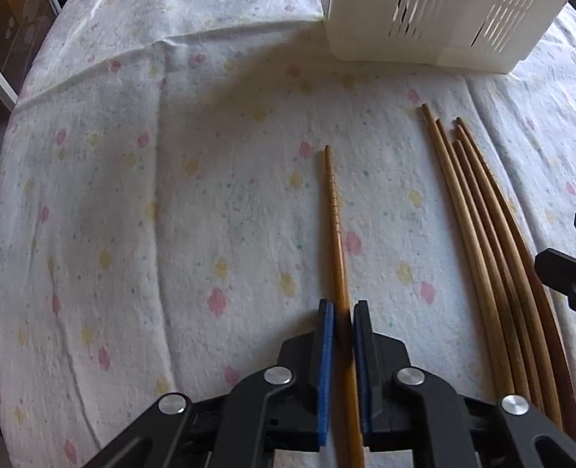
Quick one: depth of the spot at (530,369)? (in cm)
Somewhere near 11.5 centimeters.
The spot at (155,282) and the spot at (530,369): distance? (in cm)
Straight line: 17.2 centimeters.
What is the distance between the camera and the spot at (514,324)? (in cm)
12.3 centimeters from the camera.
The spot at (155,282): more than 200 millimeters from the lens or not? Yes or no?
no
